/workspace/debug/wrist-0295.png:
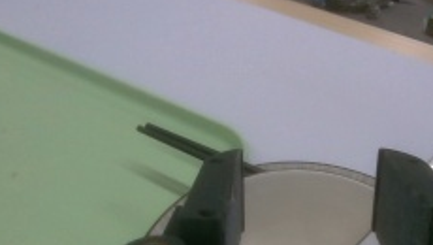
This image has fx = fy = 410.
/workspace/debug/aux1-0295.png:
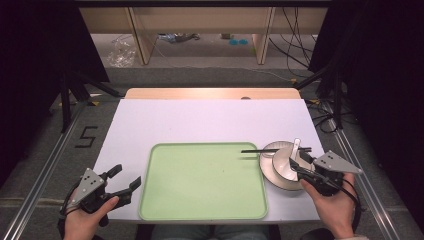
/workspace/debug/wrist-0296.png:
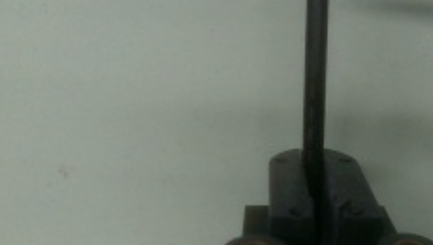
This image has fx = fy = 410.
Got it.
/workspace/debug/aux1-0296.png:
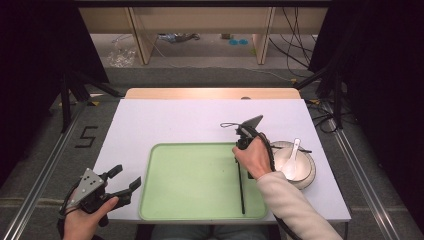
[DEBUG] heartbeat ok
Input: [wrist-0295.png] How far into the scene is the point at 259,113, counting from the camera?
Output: 32.9 centimetres.
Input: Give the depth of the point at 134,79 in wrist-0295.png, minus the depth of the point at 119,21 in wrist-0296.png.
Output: 22.8 centimetres.
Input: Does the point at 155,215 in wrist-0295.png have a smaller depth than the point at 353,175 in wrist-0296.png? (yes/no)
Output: No.
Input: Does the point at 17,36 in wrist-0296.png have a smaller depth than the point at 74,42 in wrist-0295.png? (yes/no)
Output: Yes.
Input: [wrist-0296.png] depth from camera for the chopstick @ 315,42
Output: 9.3 centimetres.
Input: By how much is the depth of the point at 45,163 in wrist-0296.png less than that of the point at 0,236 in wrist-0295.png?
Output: 8.0 centimetres.
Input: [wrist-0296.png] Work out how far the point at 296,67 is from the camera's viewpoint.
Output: 11.4 centimetres.
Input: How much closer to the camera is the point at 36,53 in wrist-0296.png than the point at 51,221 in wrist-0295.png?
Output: 9.2 centimetres.
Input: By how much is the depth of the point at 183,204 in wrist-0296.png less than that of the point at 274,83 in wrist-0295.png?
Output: 23.3 centimetres.
